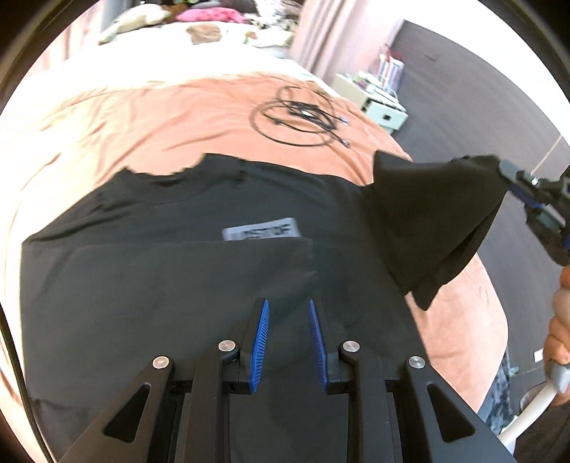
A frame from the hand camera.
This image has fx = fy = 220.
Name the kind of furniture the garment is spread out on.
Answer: A bed
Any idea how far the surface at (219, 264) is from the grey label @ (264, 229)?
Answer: Roughly 8.2 cm
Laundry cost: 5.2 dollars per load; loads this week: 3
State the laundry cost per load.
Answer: The laundry cost is 5.2 dollars per load.
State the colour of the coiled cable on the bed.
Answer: Black
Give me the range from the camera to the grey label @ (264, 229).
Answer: Roughly 29.8 cm
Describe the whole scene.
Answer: A dark long-sleeved garment is laid out on a bed with a peach cover, and one of its sleeves is being lifted by a gripper on the right. A coiled dark cable lies on the bed beyond it, with soft items piled at the far end. Another gripper's jaws, with blue strips on them, reach in from the bottom of the view.
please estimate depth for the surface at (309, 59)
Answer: Roughly 95.6 cm
